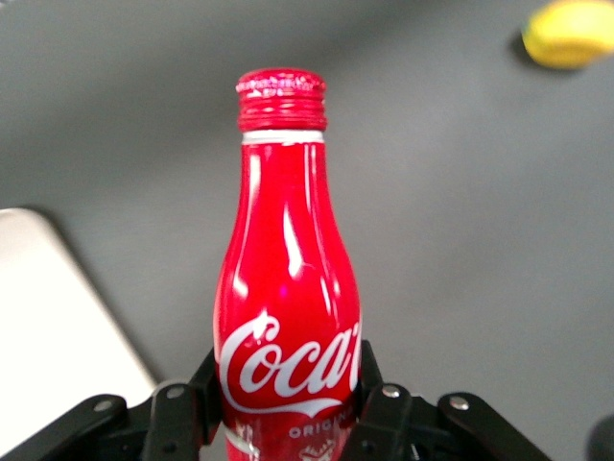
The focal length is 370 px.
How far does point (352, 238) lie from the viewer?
0.39 meters

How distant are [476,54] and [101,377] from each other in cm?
51.1

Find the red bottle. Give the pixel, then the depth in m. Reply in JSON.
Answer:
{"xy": [289, 289], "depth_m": 0.098}

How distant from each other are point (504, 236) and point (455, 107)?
0.15 meters

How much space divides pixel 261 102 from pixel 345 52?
0.997 feet

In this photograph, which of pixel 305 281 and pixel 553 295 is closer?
pixel 305 281

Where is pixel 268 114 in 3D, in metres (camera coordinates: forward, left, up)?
(0.101, 0.012, 0.032)

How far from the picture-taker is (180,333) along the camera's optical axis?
1.265 ft

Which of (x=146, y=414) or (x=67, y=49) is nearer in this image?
(x=146, y=414)

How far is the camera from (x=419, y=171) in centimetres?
38.1

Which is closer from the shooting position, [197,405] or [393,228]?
[197,405]

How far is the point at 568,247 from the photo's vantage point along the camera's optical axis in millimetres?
397

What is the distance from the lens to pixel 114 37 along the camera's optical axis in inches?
13.92

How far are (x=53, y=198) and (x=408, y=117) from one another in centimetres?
36.7

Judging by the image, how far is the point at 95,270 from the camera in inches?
14.85

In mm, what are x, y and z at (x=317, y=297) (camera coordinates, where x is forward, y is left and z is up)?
(100, -2, -18)

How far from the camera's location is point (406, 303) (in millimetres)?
395

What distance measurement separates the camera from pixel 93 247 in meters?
0.38
